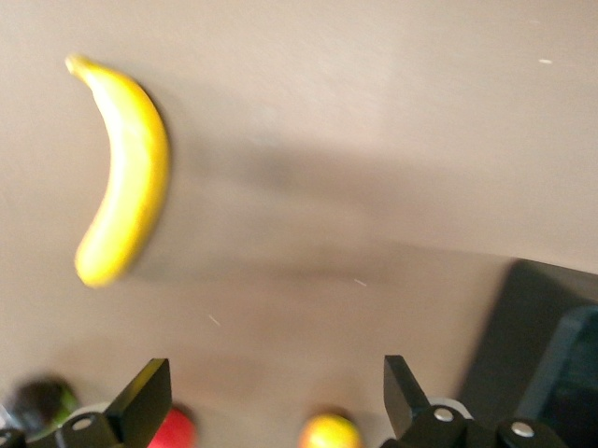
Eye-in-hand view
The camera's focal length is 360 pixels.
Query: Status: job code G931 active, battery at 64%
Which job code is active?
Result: The active job code is G931.
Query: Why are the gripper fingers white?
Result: The gripper fingers aren't white; they are black.
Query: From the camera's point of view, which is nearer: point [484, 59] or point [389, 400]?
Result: point [389, 400]
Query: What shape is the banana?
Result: Long and curved
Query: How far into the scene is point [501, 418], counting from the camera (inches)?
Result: 10.8 inches
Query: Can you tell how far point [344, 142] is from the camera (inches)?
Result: 11.6 inches
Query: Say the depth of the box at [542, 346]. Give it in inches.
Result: 9.7 inches
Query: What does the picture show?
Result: A banana lies on a plain light brown surface, with black gripper fingers, a few partly visible colourful objects and a dark boxy object near the edges.
